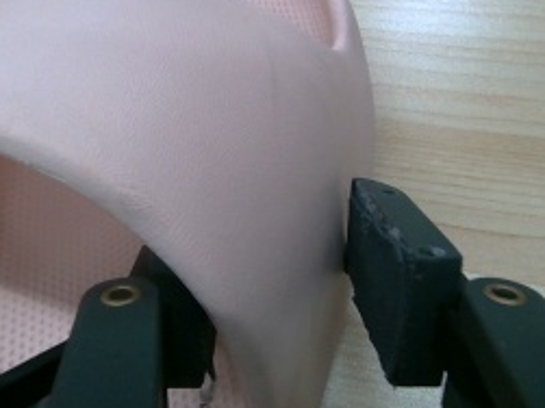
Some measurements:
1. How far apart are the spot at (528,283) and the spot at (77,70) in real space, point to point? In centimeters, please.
Approximately 12.1 centimetres.
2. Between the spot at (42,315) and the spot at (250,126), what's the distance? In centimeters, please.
Approximately 6.5 centimetres.
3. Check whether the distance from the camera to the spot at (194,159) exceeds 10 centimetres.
No.
